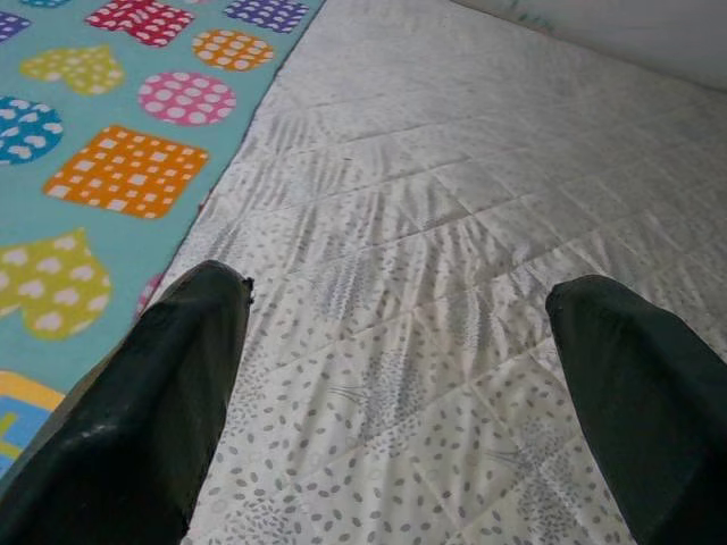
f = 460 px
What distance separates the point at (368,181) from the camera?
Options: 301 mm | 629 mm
629 mm
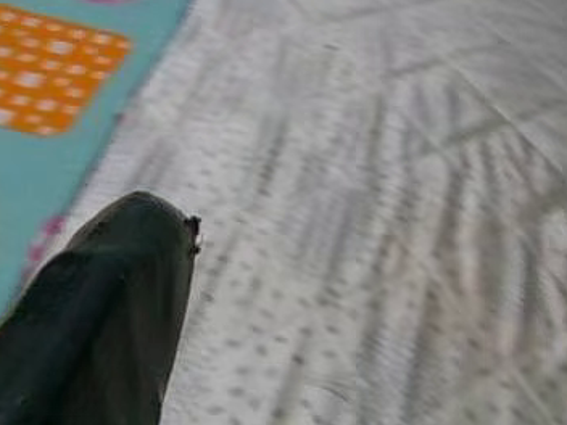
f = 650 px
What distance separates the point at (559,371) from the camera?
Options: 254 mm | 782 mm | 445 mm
445 mm
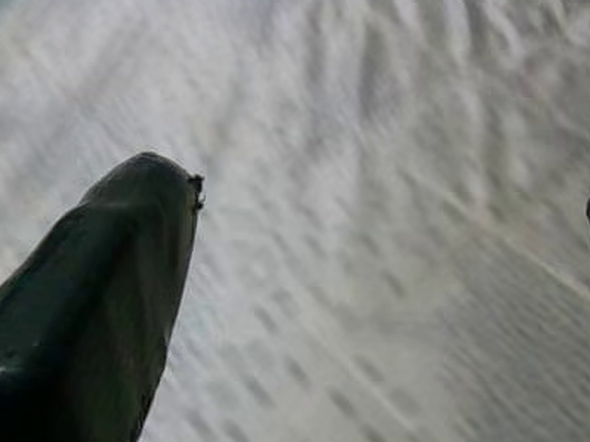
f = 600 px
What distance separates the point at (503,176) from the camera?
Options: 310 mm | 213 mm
310 mm
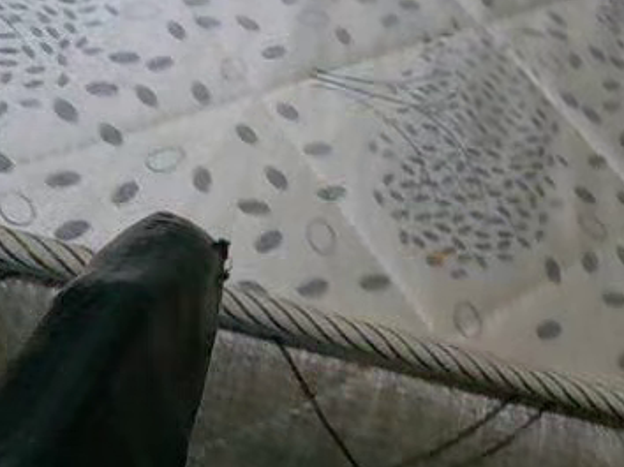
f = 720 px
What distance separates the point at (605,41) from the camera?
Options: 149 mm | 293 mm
293 mm
